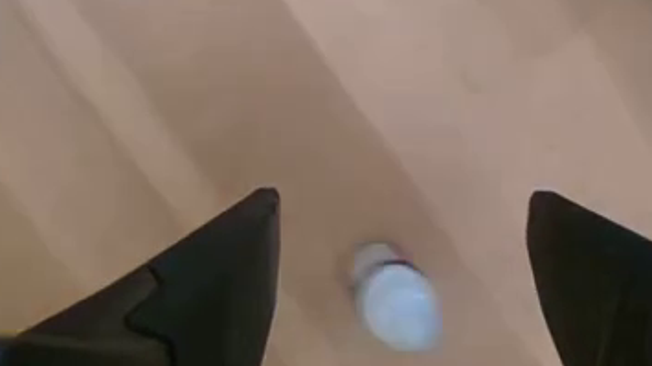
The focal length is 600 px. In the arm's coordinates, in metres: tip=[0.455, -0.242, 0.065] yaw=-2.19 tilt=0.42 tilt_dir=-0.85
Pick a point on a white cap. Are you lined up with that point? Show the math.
White cap: pixel (397, 295)
Spot straight below the gripper: (368, 205)
Error right in the picture ≈ 0.003 m
Error up in the picture ≈ -0.019 m
Picture right, in the arm's axes = (cos(yaw), sin(yaw)) = (cos(-2.19), sin(-2.19)) = (-0.580, -0.814)
Picture up, in the arm's axes = (-sin(yaw), cos(yaw)) = (0.814, -0.580)
Move = error right × picture right + error up × picture up = 0.003 × (-0.580, -0.814) + (-0.019) × (0.814, -0.580) = (-0.017, 0.009) m
Goal = tip + move = (0.455, -0.242) + (-0.017, 0.009) = (0.438, -0.233) m
Length of the move = √((-0.017)² + 0.009²) = 0.019 m
Lined up (within 0.02 m)? 0.019 < 0.02, so yes
